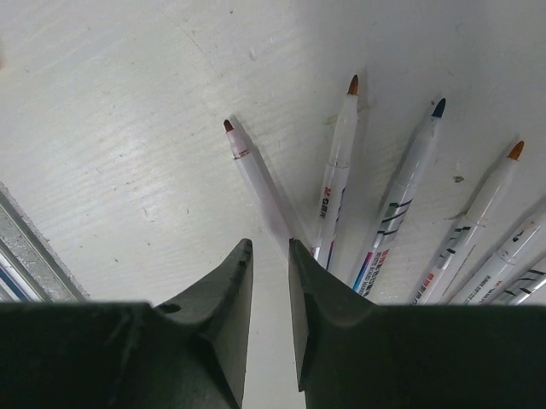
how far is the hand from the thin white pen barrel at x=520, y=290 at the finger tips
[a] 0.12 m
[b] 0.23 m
[a]
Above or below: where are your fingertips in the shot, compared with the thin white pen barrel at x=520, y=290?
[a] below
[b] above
[b]
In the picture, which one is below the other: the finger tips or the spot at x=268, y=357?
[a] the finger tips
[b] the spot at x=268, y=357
[b]
